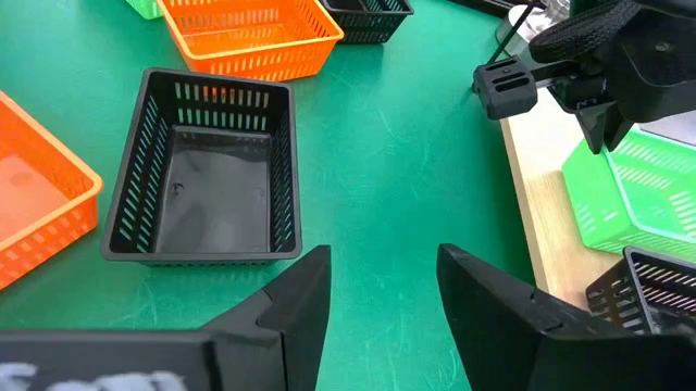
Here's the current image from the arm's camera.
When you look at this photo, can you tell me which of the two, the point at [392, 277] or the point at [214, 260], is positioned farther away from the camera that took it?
the point at [392, 277]
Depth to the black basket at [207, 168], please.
28.9 centimetres
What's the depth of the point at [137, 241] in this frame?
22.1 centimetres
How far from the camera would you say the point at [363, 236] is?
29.9 centimetres
